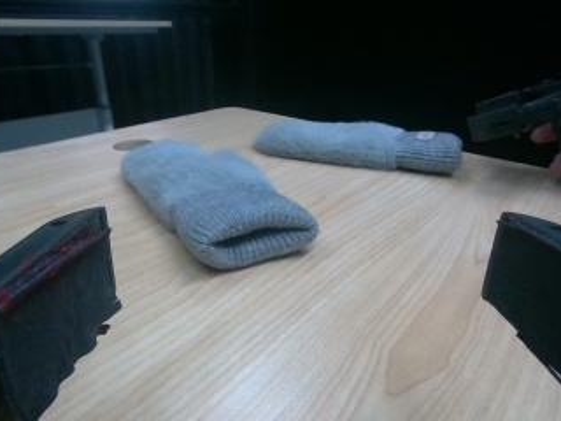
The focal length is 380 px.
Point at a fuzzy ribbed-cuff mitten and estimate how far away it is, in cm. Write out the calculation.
Position in the image: (372, 144)
Opposite edges: (259, 133), (459, 154)
Span in the image = sqrt((459 - 259)**2 + (154 - 133)**2) = 201 px
True span ~ 20.9 cm
Depth = focal length * true span / span in the image = 380 * 20.9 / 201 = 39.5 cm
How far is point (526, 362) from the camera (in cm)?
16.9
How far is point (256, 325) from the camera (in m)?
0.190
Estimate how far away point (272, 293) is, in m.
0.212
